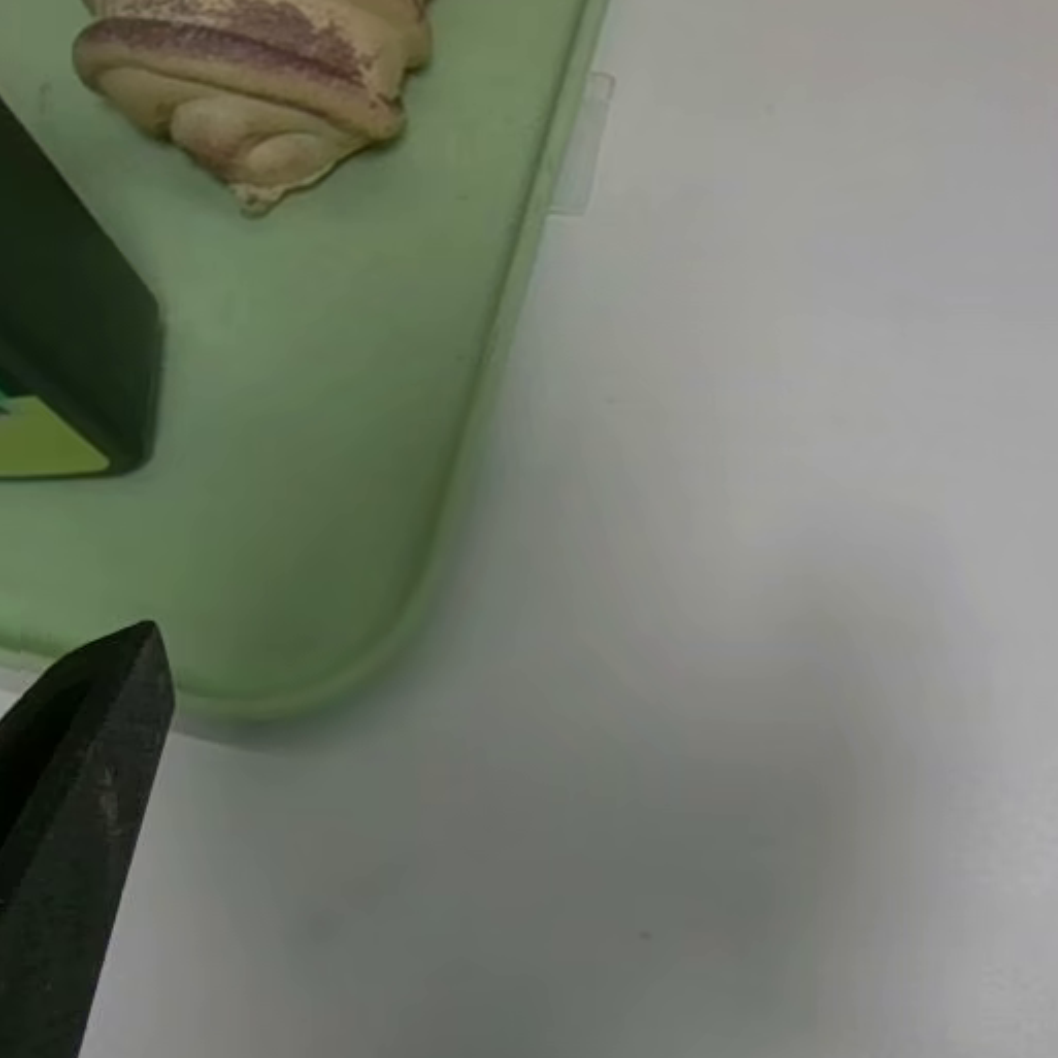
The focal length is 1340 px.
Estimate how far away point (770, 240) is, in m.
0.248
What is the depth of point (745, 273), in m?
0.247
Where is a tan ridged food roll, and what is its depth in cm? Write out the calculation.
Position in the image: (250, 60)
Endpoints: (97, 92), (401, 92)
Apparent span = 401 - 97 = 304 px
True span ≈ 5.3 cm
Distance from the camera = focal length · true span / apparent span = 1340 · 5.3 / 304 = 23.4 cm
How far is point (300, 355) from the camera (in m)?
0.250
